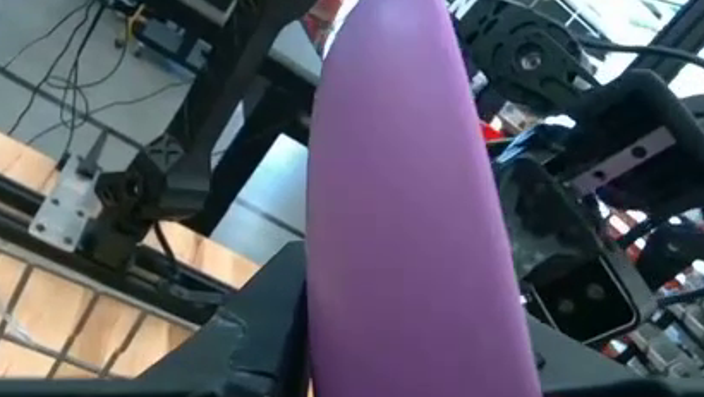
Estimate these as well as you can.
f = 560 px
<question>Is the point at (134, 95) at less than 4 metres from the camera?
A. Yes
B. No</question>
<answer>A. Yes</answer>
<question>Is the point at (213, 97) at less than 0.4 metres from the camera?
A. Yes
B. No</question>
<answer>B. No</answer>
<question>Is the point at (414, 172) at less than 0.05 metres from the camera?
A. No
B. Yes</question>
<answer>A. No</answer>
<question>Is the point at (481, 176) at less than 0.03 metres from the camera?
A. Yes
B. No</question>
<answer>B. No</answer>
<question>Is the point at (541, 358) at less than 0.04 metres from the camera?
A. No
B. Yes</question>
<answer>A. No</answer>
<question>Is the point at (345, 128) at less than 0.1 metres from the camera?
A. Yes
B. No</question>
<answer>A. Yes</answer>
